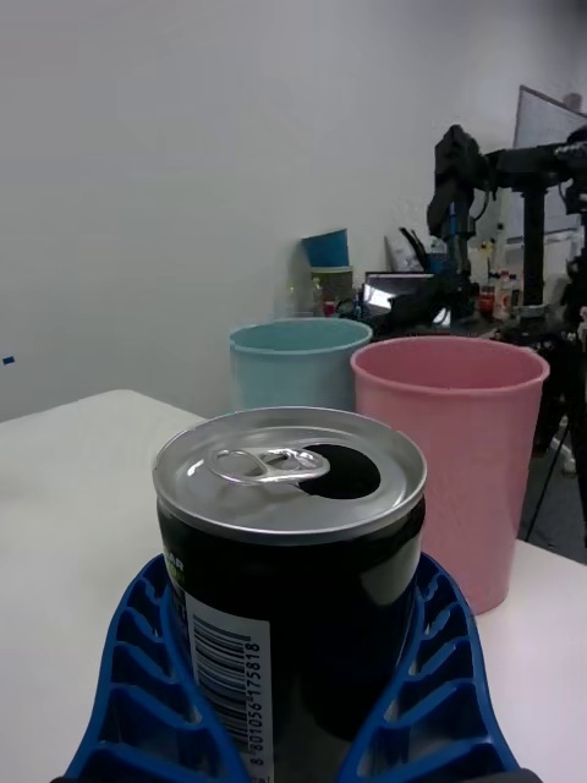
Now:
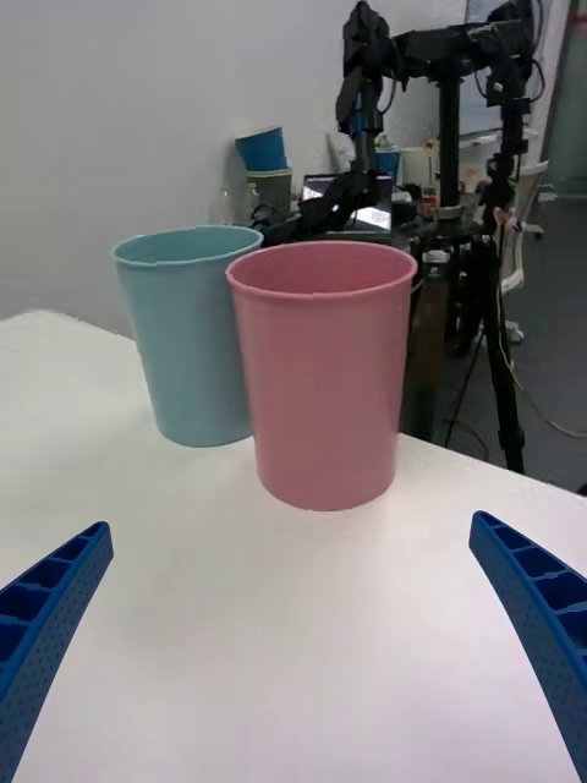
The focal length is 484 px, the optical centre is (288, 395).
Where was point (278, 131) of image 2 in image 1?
[343, 232]
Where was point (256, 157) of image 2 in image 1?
[320, 255]
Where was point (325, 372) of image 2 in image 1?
[455, 470]
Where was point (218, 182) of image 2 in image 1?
[284, 277]
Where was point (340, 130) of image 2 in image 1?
[429, 233]
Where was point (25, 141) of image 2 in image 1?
[118, 238]
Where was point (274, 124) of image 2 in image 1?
[340, 226]
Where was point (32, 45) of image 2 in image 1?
[135, 162]
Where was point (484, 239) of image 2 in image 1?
[570, 337]
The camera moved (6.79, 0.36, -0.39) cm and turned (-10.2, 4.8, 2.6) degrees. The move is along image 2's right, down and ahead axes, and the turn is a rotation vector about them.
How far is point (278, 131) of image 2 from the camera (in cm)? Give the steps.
In image 1: (343, 232)
Lens distortion: small
Without the rotation = (343, 232) rotated by (10.2, -4.8, -2.6) degrees = (295, 128)
Parallax in x = 295 - 278 = 17 px
Pixels from centre = 295 - 288 = 7 px
Depth = (focal length * move right - pixels from centre * move ahead) / parallax = (484 * 6.79 - 7 * (-0.39)) / 17 = (3286.36 - (-2.73)) / 17 = 3289.09 / 17 = 193.5 cm
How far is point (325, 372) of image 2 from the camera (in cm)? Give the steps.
In image 1: (455, 470)
Lens distortion: small
Without the rotation = (455, 470) rotated by (10.2, -4.8, -2.6) degrees = (410, 376)
Parallax in x = 410 - 325 = 85 px
Pixels from centre = 410 - 288 = 122 px
Depth = (focal length * move right - pixels from centre * move ahead) / parallax = (484 * 6.79 - 122 * (-0.39)) / 85 = (3286.36 - (-47.58)) / 85 = 3333.94 / 85 = 39.2 cm
